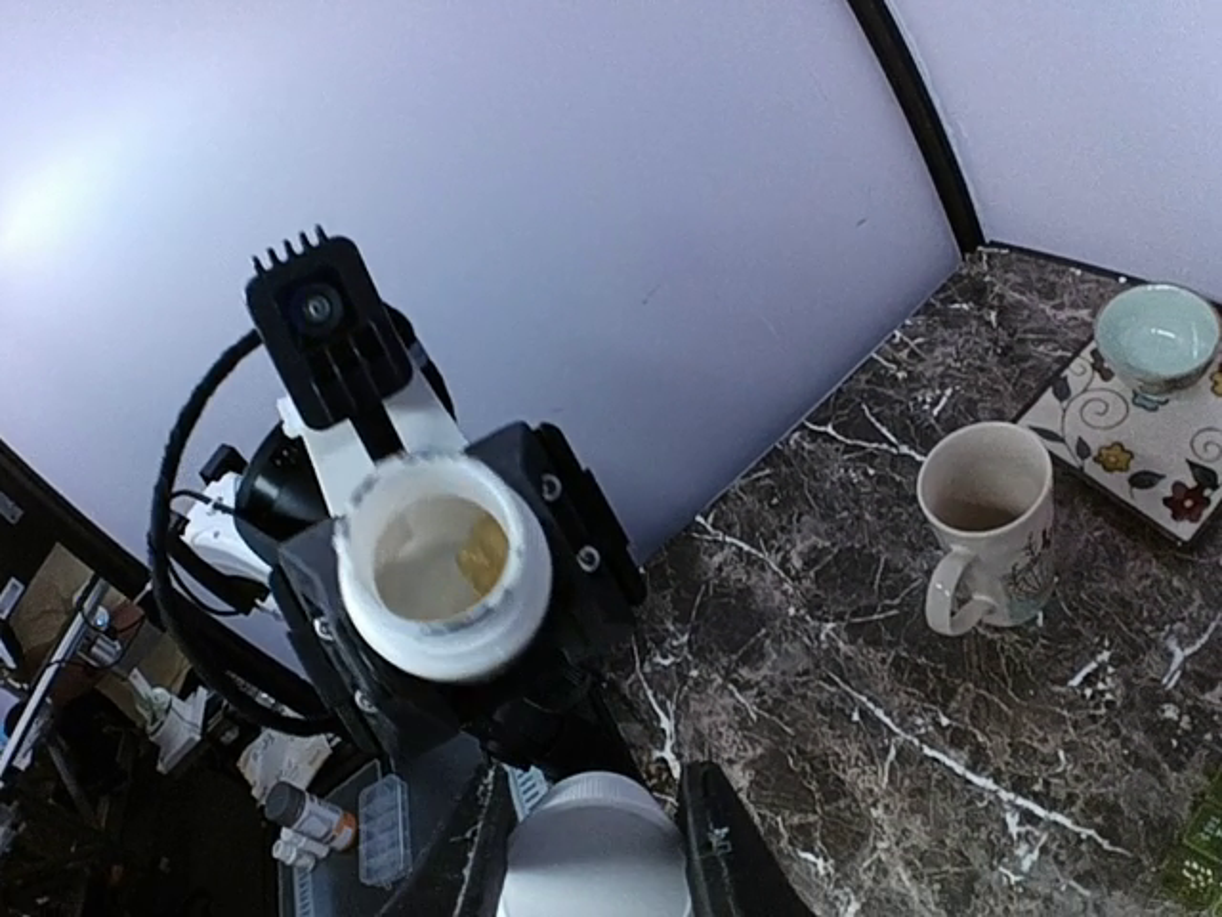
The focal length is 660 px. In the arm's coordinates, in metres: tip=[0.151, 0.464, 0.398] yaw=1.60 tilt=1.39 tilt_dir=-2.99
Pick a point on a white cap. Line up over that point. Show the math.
White cap: pixel (596, 851)
Spot straight below the gripper: (595, 792)
Gap right in the image: about 0.006 m
Gap up in the image: about -0.013 m
Image right, in the arm's axes = (cos(yaw), sin(yaw)) = (cos(1.60), sin(1.60)) = (-0.029, 1.000)
Image up, in the arm's axes = (-sin(yaw), cos(yaw)) = (-1.000, -0.029)
Move = gap right * image right + gap up * image up = 0.006 * (-0.029, 1.000) + (-0.013) * (-1.000, -0.029) = (0.013, 0.006) m
Target = tip + move = (0.151, 0.464) + (0.013, 0.006) = (0.164, 0.470) m
Distance to move = sqrt(0.013^2 + 0.006^2) = 0.014 m
Lined up before moving (within 0.02 m)? 0.014 < 0.02, so yes
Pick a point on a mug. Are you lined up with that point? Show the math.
Mug: pixel (986, 478)
Spot straight below the gripper: (595, 792)
Gap right in the image: about 0.139 m
Gap up in the image: about 0.264 m
Image right, in the arm's axes = (cos(yaw), sin(yaw)) = (cos(1.60), sin(1.60)) = (-0.029, 1.000)
Image up, in the arm's axes = (-sin(yaw), cos(yaw)) = (-1.000, -0.029)
Move = gap right * image right + gap up * image up = 0.139 * (-0.029, 1.000) + 0.264 * (-1.000, -0.029) = (-0.268, 0.131) m
Target = tip + move = (0.151, 0.464) + (-0.268, 0.131) = (-0.117, 0.595) m
Distance to move = sqrt((-0.268)^2 + 0.131^2) = 0.298 m
Lined up (within 0.02 m)? 0.298 >= 0.02, so no
